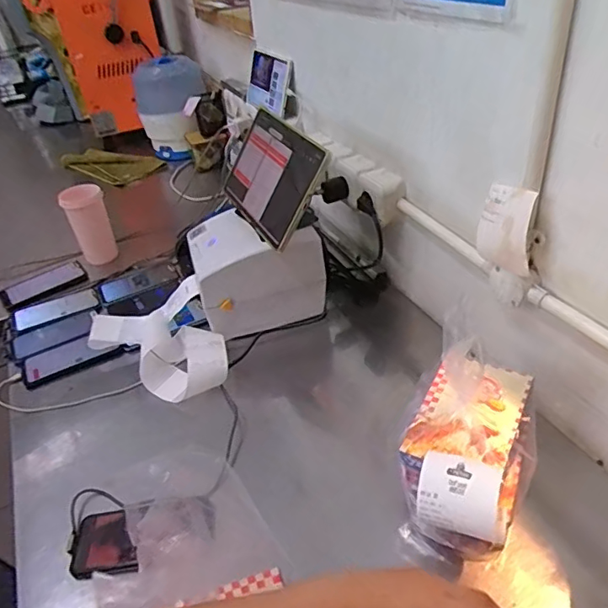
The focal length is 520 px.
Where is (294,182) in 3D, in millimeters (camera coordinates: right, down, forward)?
(-16, -195, 836)

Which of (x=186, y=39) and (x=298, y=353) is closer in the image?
(x=298, y=353)

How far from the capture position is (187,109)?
56.72 inches

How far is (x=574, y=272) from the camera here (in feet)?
1.946

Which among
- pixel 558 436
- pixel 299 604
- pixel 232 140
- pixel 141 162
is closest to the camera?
pixel 299 604

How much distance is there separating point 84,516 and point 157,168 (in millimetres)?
1136

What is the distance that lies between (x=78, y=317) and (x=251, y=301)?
37.0 cm

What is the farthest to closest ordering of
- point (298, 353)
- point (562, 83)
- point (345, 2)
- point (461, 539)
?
point (298, 353), point (345, 2), point (461, 539), point (562, 83)

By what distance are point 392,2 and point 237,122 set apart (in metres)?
0.673

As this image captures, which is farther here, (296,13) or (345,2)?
(296,13)

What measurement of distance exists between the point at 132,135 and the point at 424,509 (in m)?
1.677

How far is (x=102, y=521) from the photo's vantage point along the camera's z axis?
64.8cm

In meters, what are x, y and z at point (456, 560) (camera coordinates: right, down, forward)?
(0.171, 0.289, 0.586)

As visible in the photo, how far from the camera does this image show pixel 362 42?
848 millimetres

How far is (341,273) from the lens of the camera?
1014 millimetres

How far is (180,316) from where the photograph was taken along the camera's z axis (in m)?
0.934

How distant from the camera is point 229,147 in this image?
1.394 metres

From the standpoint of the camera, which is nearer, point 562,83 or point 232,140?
point 562,83

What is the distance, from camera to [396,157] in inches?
33.66

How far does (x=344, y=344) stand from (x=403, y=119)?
0.508m

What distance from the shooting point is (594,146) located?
0.520 meters

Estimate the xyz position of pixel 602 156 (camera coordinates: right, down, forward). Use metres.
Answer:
(0.296, -0.147, 0.517)

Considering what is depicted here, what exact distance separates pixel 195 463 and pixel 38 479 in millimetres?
244
